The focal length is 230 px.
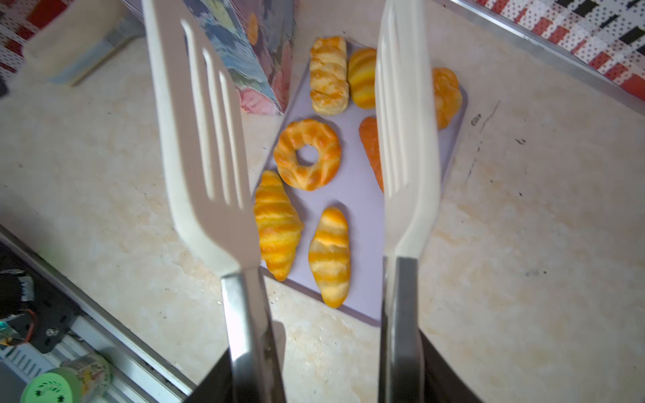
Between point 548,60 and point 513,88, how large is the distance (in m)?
0.08

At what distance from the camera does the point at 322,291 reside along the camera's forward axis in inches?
12.41

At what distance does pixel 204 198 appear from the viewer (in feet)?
0.20

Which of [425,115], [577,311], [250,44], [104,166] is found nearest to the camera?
[425,115]

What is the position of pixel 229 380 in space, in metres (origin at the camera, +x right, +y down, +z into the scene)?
(-0.028, 0.050, 0.065)

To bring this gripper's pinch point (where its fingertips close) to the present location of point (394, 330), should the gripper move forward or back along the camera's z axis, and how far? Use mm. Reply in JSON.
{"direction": "back", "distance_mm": 32}

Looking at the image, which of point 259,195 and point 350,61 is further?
point 350,61

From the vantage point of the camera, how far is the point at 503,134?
362 mm

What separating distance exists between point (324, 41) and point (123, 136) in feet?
1.20

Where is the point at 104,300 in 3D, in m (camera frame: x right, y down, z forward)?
(-0.347, 0.152, 0.350)

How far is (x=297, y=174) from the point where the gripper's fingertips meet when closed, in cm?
26.1

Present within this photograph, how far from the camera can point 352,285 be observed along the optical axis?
0.34 m

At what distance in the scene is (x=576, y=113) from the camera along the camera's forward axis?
36.3cm

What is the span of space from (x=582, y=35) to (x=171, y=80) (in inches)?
24.10

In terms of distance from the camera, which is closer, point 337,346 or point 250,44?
point 250,44

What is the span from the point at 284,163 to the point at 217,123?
265 mm

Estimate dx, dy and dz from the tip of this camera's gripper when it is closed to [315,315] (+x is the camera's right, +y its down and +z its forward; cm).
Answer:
(-1.6, 11.7, 24.5)

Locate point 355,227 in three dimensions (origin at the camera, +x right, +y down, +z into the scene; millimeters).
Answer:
(45, 44, 351)

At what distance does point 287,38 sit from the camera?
35.1cm

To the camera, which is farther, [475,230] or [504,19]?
[504,19]

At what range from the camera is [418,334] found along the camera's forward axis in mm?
63

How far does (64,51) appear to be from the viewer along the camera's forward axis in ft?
1.18

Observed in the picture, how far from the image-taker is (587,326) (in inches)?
12.71

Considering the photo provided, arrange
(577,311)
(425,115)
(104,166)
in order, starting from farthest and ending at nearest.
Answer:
(104,166), (577,311), (425,115)

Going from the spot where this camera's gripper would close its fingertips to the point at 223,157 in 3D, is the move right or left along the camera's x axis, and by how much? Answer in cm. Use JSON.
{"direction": "left", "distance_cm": 3.5}

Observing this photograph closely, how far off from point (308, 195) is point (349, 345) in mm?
218

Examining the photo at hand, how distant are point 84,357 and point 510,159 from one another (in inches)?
27.37
